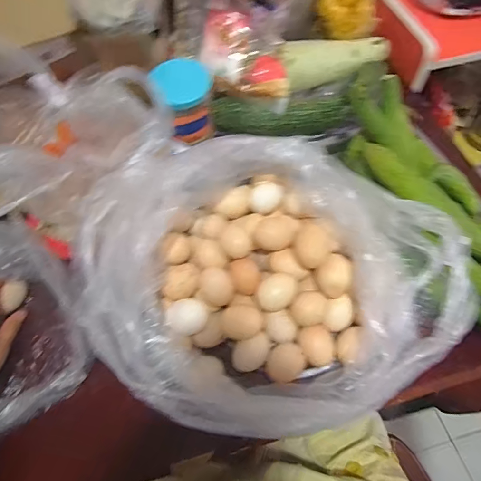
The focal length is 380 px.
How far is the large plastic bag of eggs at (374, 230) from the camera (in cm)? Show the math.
Edges: (82, 296), (478, 296)
Physical size ≈ 43.0 cm
Size in pixels = 478 - 82 = 396 px
Distance from the camera = focal length × physical size / size in pixels = 380 × 43.0 / 396 = 41.3 cm
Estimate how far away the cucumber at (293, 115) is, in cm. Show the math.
Edges: (212, 115), (353, 115)
Physical size ≈ 21.9 cm
Size in pixels = 353 - 212 = 141 px
Distance from the camera = focal length × physical size / size in pixels = 380 × 21.9 / 141 = 59.0 cm
